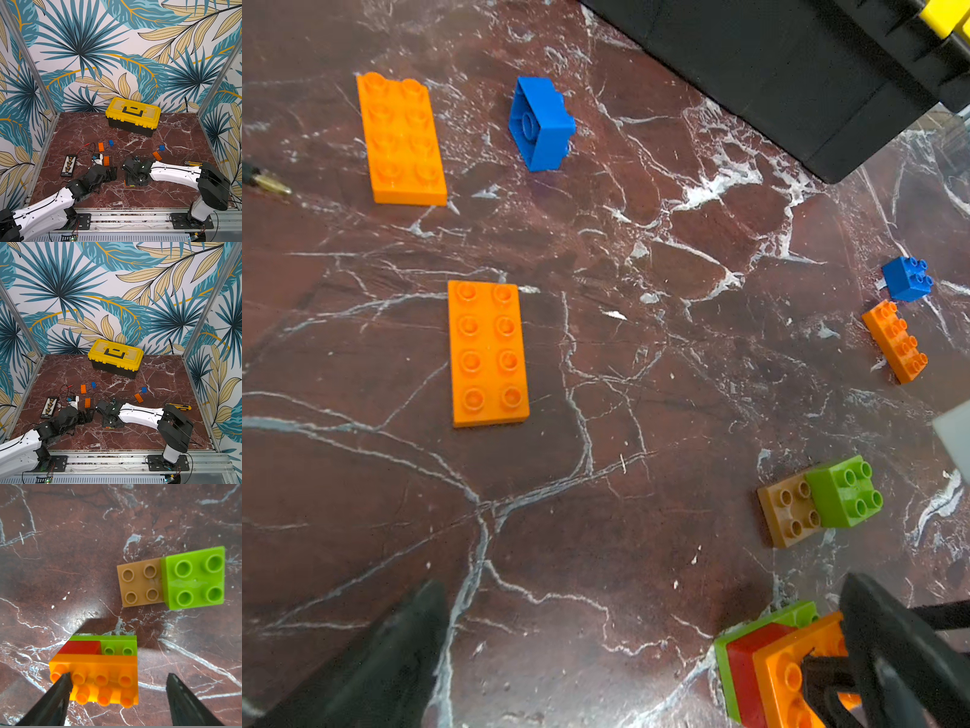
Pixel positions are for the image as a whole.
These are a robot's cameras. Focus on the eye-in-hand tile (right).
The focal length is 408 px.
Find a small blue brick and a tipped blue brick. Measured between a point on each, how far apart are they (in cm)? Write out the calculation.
Small blue brick: pixel (906, 277), depth ≈ 37.0 cm
Tipped blue brick: pixel (541, 122), depth ≈ 21.7 cm
Offset in the image plane ≈ 29.8 cm
Depth offset = 37.0 - 21.7 = 15.3 cm
Total distance = √(offset in the image plane² + depth offset²) = √(29.8² + 15.3²) = 33.5 cm
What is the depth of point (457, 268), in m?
0.204
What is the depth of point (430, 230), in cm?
20.4
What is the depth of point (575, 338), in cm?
22.1
